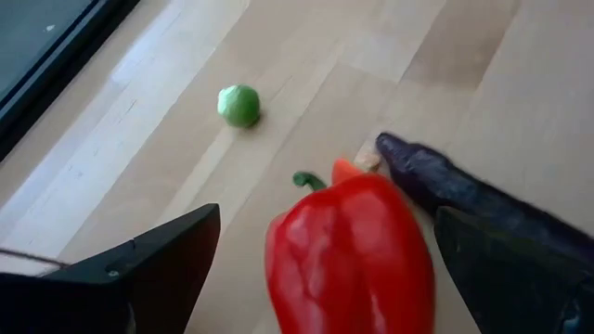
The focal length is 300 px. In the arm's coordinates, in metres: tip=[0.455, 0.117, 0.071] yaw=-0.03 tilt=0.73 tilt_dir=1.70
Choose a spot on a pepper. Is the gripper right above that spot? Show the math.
Pepper: pixel (353, 255)
Going straight down, the gripper lands at: (329, 227)
Error right in the picture ≈ 0.008 m
Error up in the picture ≈ -0.011 m
Picture right, in the arm's axes = (cos(yaw), sin(yaw)) = (cos(-0.03), sin(-0.03)) = (1.000, -0.030)
Picture up, in the arm's axes = (-sin(yaw), cos(yaw)) = (0.030, 1.000)
Move = error right × picture right + error up × picture up = 0.008 × (1.000, -0.030) + (-0.011) × (0.030, 1.000) = (0.008, -0.011) m
New position = tip + move = (0.455, 0.117) + (0.008, -0.011) = (0.463, 0.106) m
Length of the move = √(0.008² + (-0.011)²) = 0.014 m
Lined up (within 0.02 m)? 0.014 < 0.02, so yes
